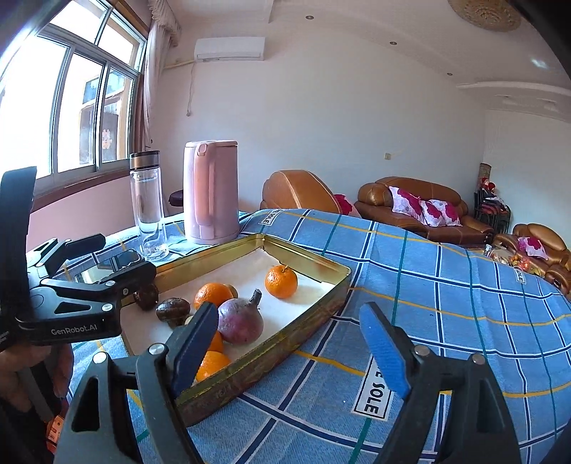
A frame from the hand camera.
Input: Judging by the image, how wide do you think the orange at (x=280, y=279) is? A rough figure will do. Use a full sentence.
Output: To grasp the orange at (x=280, y=279), the gripper must open about 5 centimetres.
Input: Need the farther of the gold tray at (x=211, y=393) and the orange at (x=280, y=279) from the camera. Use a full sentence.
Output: Measured from the camera, the farther of the gold tray at (x=211, y=393) and the orange at (x=280, y=279) is the orange.
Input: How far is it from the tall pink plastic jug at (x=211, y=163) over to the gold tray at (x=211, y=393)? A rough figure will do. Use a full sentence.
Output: In the real scene, the tall pink plastic jug at (x=211, y=163) and the gold tray at (x=211, y=393) are separated by 37 centimetres, point to point.
